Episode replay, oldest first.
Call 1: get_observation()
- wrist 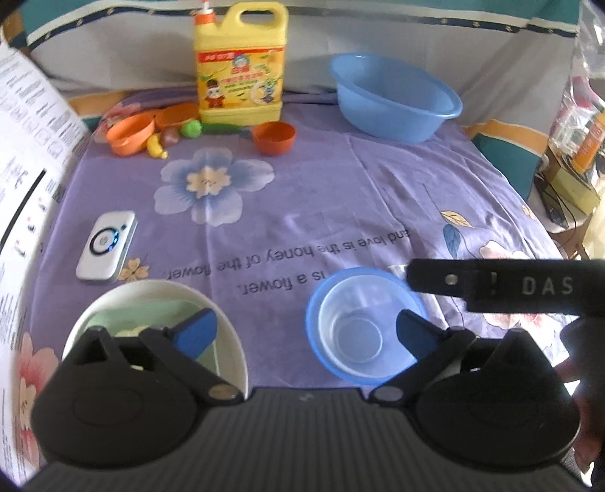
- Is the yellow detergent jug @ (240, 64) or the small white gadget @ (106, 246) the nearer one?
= small white gadget
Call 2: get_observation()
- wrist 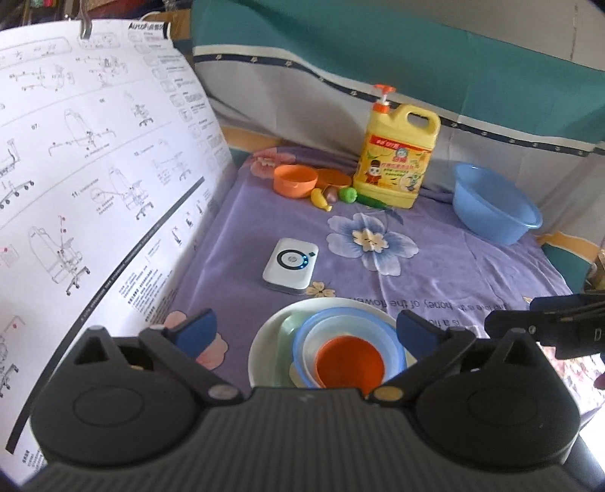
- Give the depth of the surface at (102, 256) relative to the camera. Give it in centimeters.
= 26.8
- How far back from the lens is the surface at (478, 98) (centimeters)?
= 53.3
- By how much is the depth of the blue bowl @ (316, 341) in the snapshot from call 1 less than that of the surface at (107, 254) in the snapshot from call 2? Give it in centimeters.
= 7.0
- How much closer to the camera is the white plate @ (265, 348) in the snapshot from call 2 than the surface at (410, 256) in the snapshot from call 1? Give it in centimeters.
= 4.4
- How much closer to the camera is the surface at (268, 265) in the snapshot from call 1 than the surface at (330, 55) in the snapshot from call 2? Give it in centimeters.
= 29.0
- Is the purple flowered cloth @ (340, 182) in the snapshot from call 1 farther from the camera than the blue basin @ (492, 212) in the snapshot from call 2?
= No
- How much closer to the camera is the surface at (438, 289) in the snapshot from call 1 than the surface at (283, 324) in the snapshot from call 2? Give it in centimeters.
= 16.1
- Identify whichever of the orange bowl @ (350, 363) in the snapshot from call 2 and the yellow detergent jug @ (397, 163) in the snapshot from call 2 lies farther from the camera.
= yellow detergent jug
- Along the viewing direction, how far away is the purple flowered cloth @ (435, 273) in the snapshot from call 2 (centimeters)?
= 44.1
